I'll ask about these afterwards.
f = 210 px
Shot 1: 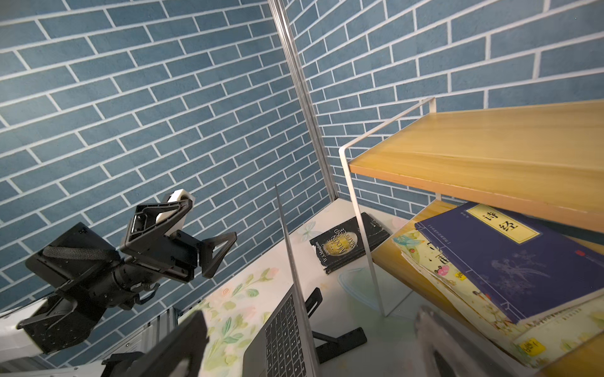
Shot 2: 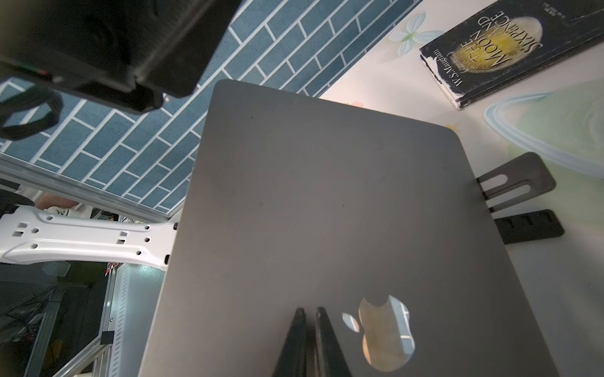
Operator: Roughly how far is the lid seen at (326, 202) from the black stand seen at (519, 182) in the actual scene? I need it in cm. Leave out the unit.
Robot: 15.3
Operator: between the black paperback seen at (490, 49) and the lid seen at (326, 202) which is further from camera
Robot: black paperback
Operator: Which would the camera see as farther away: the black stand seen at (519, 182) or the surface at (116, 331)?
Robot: surface at (116, 331)
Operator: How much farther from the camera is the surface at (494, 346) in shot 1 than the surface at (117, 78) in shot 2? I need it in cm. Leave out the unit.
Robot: 16.6
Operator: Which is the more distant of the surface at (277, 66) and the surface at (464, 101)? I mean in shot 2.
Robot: surface at (277, 66)
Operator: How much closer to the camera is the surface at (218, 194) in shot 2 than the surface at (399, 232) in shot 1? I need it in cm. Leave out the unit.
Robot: 30.2
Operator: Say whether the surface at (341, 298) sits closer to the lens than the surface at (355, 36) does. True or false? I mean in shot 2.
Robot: true
